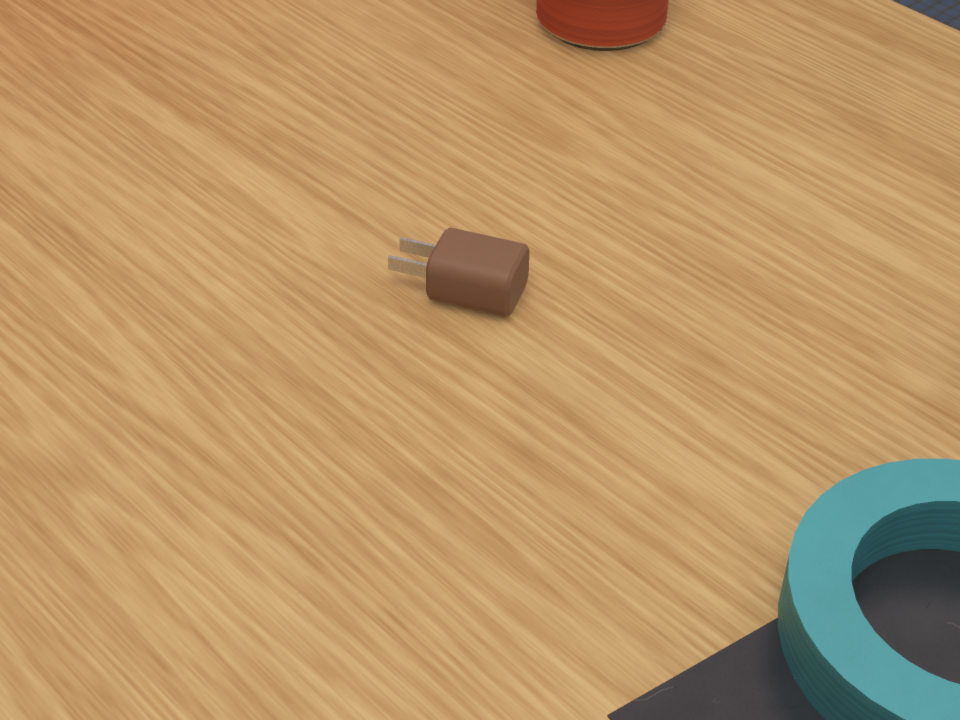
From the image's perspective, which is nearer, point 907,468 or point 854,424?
point 907,468

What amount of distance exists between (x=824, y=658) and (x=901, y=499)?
74 mm

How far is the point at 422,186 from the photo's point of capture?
68.4cm

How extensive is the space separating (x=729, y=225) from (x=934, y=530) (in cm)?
18.8

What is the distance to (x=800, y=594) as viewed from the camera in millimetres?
484

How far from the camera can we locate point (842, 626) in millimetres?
475

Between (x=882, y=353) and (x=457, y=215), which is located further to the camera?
(x=457, y=215)

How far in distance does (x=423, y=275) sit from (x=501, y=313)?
3.6 cm

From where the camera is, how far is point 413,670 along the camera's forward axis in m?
0.491

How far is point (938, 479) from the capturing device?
52.2 centimetres

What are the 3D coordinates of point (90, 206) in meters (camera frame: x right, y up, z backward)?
(-0.167, 0.066, -0.670)

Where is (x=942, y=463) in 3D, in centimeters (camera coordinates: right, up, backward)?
(15.7, -3.5, -52.8)

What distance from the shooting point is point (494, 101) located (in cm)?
73.6

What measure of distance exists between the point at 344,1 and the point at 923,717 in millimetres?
497

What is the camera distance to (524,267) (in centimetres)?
62.1

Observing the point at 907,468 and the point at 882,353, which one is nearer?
the point at 907,468

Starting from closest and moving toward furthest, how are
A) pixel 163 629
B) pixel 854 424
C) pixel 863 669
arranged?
pixel 863 669 → pixel 163 629 → pixel 854 424

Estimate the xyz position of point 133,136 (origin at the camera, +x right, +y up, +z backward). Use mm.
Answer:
(-158, 102, -710)

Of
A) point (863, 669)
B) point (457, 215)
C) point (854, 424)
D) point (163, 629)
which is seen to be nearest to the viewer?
point (863, 669)

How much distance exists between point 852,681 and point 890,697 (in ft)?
0.038

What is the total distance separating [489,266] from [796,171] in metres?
0.171

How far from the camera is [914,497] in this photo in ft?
1.692

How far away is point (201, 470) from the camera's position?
0.554m
